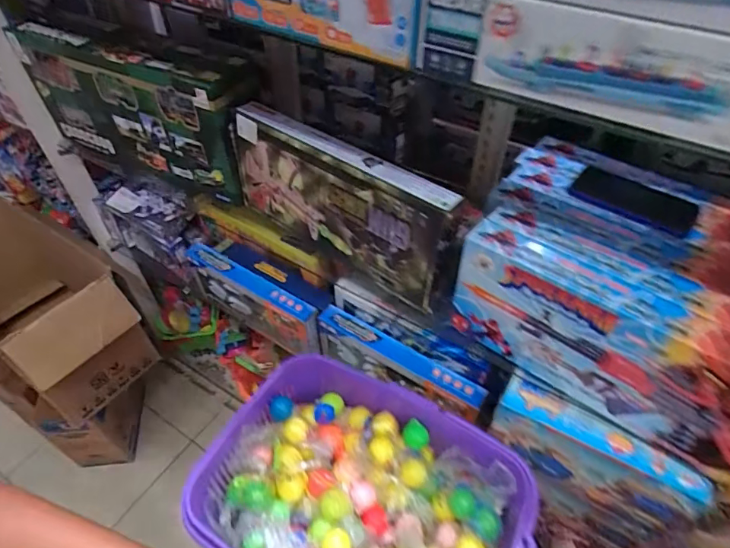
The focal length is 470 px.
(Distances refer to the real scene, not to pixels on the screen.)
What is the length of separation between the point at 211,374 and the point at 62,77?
983 millimetres

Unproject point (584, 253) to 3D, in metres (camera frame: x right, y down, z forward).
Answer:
(0.275, -0.026, 0.588)

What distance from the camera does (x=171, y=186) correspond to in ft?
3.579

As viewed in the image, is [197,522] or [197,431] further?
[197,431]

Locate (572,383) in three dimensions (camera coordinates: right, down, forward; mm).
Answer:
(291, 154, 654)

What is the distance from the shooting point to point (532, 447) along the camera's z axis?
2.326ft

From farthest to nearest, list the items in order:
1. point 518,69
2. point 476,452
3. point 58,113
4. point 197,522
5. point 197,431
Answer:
point 197,431 > point 58,113 > point 476,452 > point 197,522 > point 518,69

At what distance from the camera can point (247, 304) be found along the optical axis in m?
1.068

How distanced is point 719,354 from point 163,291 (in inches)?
57.60

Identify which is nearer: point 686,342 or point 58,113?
point 686,342

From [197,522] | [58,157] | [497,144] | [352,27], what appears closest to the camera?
[352,27]

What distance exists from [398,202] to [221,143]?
384mm

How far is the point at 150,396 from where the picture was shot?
157.9 centimetres

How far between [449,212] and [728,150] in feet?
0.994

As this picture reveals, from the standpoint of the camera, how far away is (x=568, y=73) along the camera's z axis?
0.400 meters

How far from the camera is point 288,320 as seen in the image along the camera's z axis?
977mm

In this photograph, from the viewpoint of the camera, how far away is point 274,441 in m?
0.684

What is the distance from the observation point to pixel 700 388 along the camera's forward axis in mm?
523

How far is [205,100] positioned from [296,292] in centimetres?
40.2

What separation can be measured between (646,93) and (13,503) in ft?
2.002

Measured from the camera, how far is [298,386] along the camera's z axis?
0.716 meters

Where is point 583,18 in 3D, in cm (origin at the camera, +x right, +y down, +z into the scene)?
(17.2, -20.1, 36.8)

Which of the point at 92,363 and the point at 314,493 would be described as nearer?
the point at 314,493
